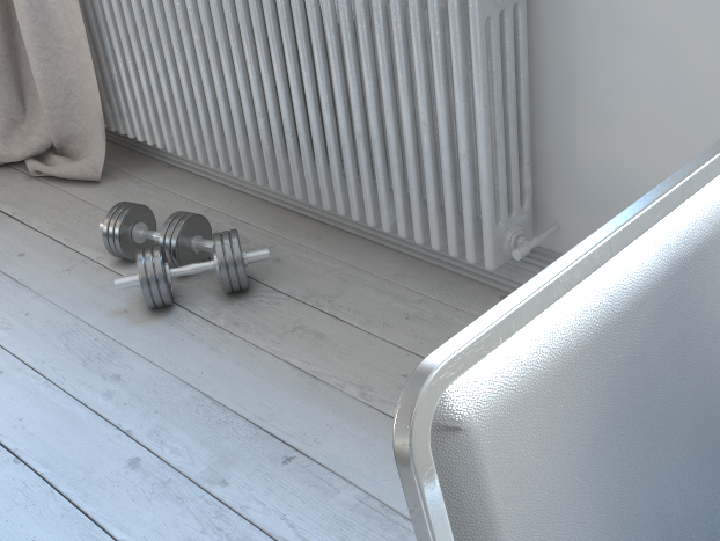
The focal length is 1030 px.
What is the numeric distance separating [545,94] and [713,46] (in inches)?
12.9

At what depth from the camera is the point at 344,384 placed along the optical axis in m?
1.84

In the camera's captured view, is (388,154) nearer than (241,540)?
No

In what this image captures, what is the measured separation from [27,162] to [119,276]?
696mm

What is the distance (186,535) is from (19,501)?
319mm

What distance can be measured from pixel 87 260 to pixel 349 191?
673mm

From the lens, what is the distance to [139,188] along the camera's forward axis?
8.65 feet

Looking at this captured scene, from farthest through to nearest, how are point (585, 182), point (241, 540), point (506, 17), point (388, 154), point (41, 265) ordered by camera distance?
point (41, 265)
point (388, 154)
point (585, 182)
point (506, 17)
point (241, 540)

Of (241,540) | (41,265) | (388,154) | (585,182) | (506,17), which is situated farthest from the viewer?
(41,265)

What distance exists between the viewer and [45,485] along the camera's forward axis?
5.55 feet

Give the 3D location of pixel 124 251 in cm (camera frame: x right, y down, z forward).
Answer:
(-52, -4, 226)

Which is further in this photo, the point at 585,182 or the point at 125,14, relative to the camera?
the point at 125,14

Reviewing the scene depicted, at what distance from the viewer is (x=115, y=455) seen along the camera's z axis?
68.4 inches

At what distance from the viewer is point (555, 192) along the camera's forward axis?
190cm

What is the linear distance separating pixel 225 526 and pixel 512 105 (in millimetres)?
850

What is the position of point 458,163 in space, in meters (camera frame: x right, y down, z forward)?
(0.18, -0.19, 1.88)

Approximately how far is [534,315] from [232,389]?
1332mm

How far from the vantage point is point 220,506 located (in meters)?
1.60

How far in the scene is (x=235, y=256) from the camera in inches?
81.7

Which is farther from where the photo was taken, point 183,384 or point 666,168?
point 183,384

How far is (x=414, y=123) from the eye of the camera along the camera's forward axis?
188 centimetres

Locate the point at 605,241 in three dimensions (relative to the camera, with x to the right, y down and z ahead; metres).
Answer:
(0.15, -0.02, 0.62)

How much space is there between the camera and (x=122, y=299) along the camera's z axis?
7.14ft
